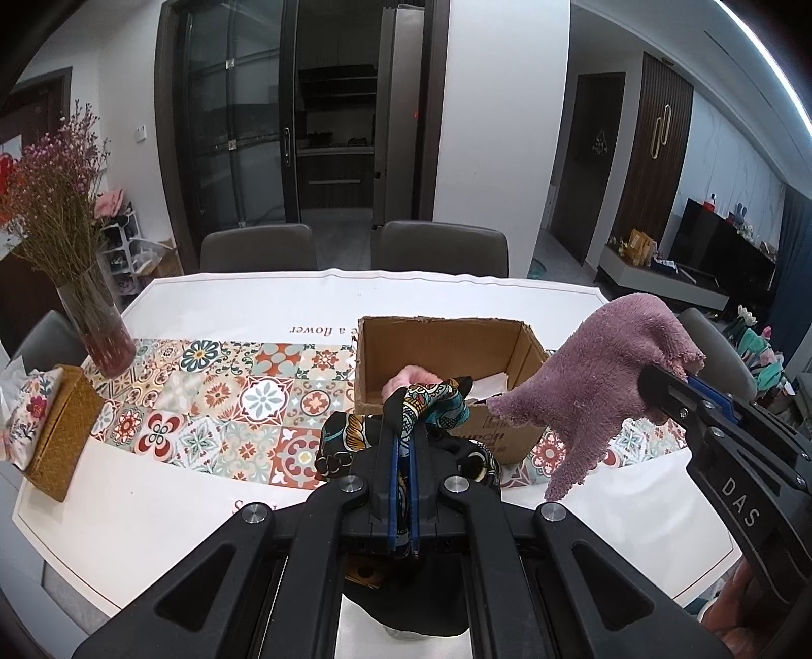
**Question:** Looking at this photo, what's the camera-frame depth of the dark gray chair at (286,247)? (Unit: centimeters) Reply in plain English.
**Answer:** About 80.7 centimeters from the camera.

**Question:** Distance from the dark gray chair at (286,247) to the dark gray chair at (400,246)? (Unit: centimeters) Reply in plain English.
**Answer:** My estimate is 32.3 centimeters.

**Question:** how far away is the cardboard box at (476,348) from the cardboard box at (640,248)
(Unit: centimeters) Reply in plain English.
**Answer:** I'd say 255.3 centimeters.

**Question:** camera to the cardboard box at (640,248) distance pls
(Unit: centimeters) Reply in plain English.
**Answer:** 196.4 centimeters or so.

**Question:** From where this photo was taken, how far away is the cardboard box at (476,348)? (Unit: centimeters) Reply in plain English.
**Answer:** About 45.2 centimeters from the camera.

